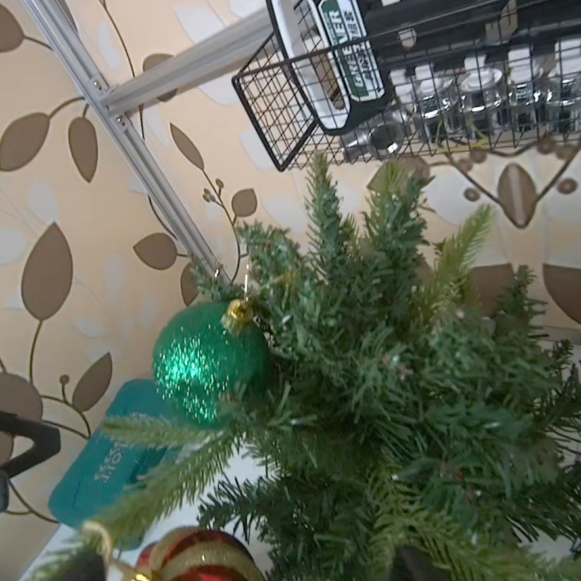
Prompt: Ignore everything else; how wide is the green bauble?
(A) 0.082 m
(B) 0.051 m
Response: B

